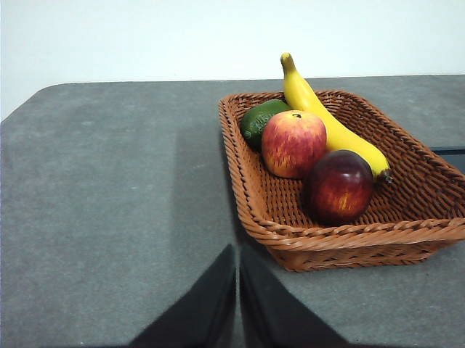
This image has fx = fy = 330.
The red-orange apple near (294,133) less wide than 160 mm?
Yes.
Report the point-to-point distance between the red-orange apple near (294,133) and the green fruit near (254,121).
About 79 mm.
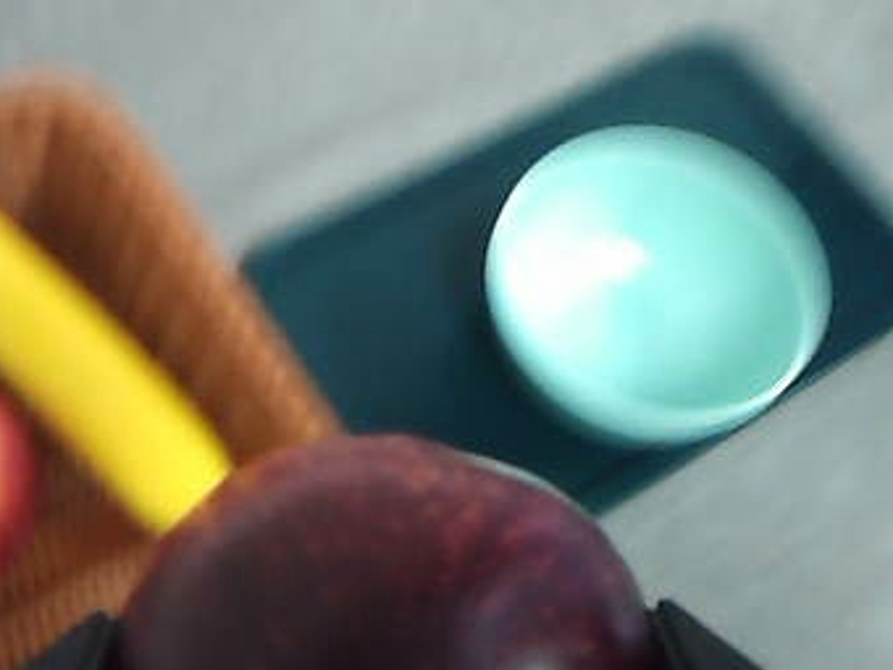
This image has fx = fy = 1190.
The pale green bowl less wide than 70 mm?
No.
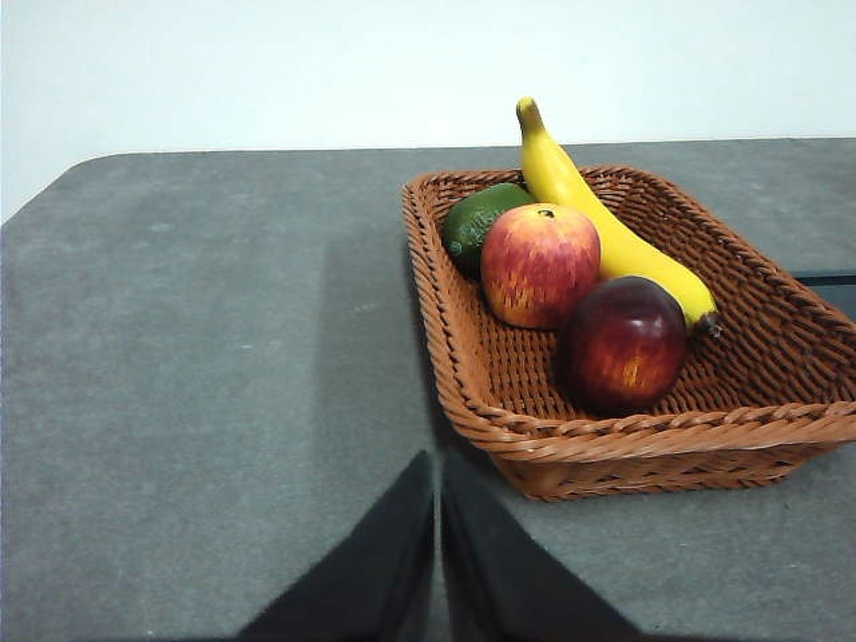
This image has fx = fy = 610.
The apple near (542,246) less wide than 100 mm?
Yes.
